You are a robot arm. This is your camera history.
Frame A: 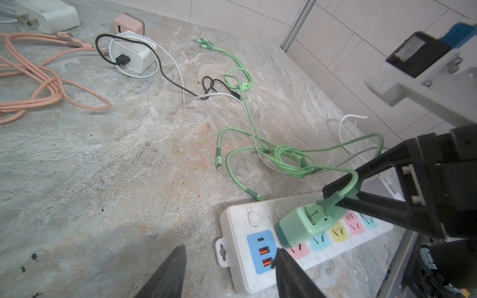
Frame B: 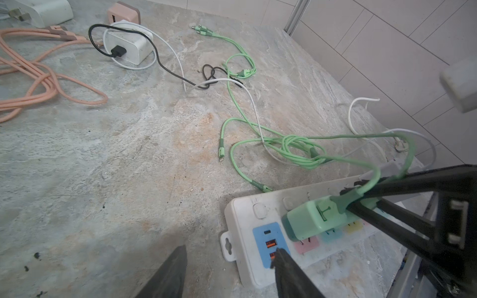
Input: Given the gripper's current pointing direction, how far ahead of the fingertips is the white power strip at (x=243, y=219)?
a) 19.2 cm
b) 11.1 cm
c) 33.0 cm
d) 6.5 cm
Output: d
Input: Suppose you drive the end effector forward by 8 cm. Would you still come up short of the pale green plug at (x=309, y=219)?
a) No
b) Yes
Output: a
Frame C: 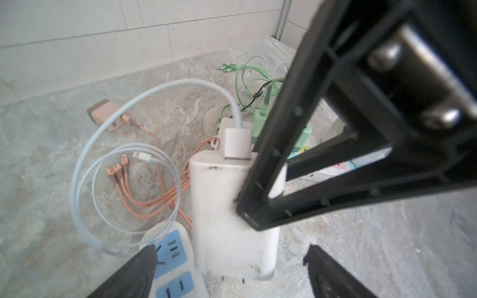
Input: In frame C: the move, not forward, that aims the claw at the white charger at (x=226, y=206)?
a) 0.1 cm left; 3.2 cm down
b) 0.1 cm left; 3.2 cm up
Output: b
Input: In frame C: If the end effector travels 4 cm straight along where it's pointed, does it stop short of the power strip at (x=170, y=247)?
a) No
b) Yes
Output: b
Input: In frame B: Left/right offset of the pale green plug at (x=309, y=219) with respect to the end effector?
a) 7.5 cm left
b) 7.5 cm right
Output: b
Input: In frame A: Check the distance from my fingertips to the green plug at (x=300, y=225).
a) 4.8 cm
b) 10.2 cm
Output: b
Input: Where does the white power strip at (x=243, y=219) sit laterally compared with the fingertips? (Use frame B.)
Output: 1.5 cm right.
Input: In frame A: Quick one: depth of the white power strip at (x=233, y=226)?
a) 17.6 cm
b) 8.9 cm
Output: a
